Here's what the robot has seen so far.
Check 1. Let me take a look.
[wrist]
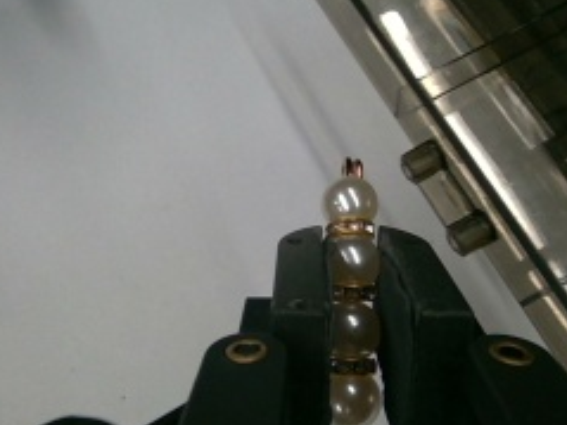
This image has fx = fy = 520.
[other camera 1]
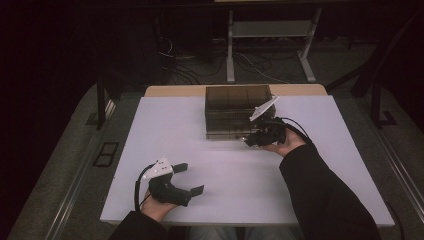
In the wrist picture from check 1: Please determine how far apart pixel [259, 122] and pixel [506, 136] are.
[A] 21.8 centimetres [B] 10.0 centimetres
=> [B] 10.0 centimetres
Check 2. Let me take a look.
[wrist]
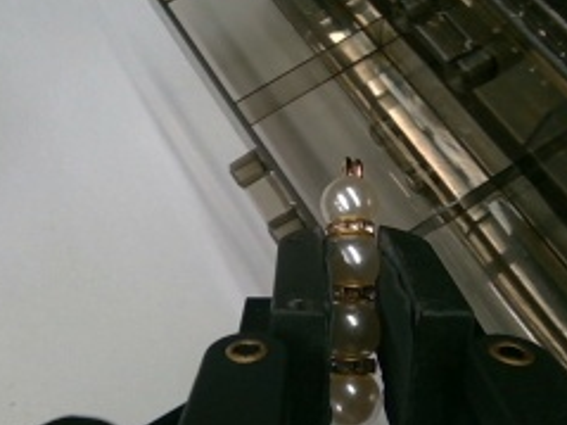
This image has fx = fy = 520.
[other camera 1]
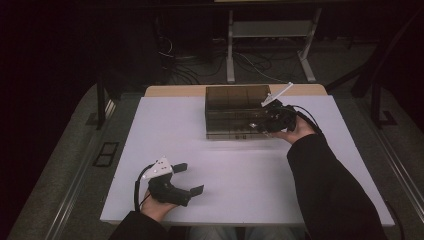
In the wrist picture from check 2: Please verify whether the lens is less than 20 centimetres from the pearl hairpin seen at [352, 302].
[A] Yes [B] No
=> [A] Yes
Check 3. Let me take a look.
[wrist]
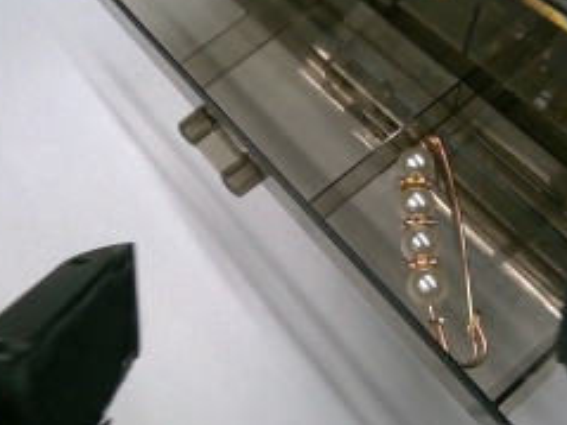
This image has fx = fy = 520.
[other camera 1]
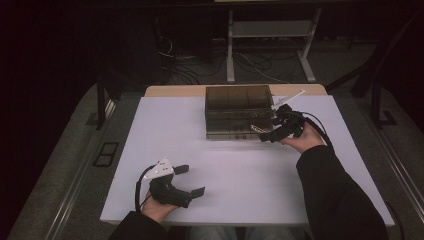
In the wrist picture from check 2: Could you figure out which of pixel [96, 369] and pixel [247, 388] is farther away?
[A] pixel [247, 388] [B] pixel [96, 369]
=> [B] pixel [96, 369]
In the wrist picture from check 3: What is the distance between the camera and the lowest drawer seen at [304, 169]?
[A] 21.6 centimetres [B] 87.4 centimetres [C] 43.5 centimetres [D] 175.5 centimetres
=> [A] 21.6 centimetres
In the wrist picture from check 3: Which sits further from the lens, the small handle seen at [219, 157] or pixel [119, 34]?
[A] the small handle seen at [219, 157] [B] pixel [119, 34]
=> [B] pixel [119, 34]
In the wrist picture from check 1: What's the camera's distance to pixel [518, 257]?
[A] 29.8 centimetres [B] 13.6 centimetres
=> [B] 13.6 centimetres
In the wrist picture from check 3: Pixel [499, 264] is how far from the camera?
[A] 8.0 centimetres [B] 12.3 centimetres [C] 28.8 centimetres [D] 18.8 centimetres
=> [D] 18.8 centimetres
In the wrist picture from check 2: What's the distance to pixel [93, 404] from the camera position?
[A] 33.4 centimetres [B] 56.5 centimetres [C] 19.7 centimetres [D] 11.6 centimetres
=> [C] 19.7 centimetres
